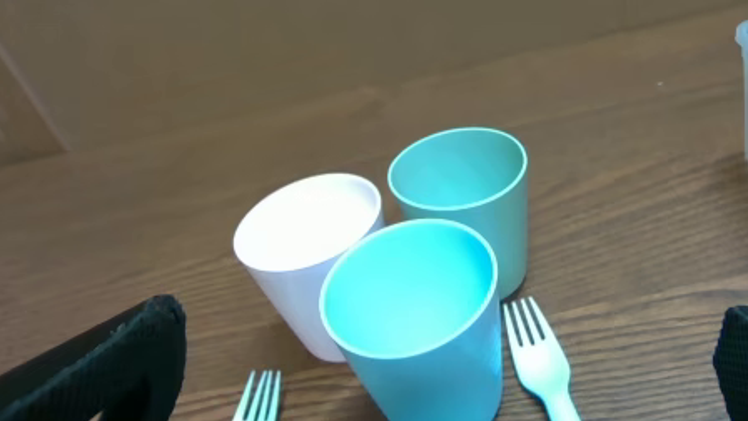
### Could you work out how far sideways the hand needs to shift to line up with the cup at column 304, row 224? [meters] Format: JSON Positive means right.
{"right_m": -0.084}

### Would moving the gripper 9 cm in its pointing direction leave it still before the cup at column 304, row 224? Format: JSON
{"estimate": true}

